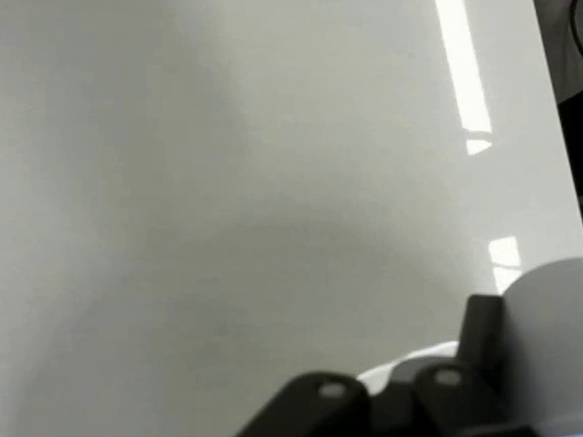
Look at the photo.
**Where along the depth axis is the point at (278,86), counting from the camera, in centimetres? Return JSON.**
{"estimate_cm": 25.8}

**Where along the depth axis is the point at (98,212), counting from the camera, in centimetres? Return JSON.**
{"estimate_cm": 23.9}

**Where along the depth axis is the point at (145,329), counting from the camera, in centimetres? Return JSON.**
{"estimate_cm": 23.5}

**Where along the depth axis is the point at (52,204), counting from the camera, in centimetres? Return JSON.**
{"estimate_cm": 23.6}

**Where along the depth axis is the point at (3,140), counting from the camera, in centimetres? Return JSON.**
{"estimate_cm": 23.7}

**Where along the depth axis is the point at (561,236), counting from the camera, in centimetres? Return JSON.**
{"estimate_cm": 27.4}

